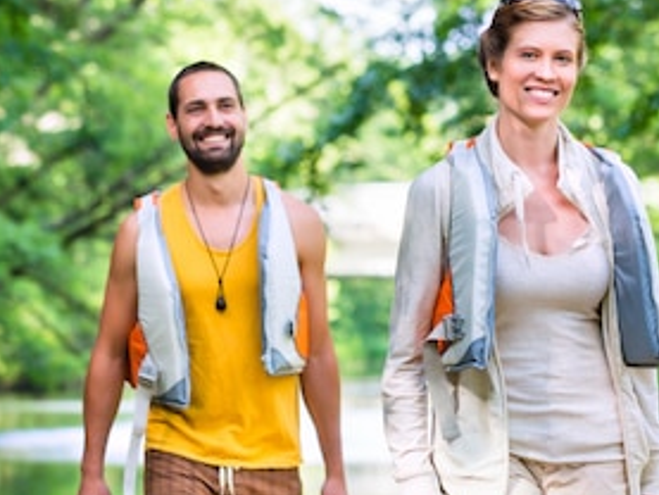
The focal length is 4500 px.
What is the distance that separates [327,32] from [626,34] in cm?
3102

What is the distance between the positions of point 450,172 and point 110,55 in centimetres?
5535

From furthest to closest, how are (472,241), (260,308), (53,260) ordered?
(53,260), (260,308), (472,241)

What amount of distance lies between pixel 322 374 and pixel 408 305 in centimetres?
218

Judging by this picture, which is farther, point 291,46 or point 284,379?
point 291,46

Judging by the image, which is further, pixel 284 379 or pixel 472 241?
pixel 284 379

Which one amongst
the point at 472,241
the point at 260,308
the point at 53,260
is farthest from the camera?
the point at 53,260

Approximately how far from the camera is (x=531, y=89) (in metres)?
9.98

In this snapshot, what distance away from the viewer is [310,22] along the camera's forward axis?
75.4 meters

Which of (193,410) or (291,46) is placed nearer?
(193,410)

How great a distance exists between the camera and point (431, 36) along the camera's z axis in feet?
125

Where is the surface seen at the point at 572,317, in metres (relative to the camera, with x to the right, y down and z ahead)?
(0.53, 0.15, 9.88)

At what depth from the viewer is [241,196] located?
1207 centimetres

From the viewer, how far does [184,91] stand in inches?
465

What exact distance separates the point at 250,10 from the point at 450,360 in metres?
62.8

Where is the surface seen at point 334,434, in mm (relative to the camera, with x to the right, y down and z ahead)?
(13, 493, 11878)

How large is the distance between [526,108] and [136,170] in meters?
65.5

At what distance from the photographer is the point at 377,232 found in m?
71.3

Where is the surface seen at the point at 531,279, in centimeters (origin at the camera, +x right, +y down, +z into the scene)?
(44, 7, 980)

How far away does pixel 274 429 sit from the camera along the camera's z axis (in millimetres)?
11890

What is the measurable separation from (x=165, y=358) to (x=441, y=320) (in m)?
1.97

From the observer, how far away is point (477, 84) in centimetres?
3755

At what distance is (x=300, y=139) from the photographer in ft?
130
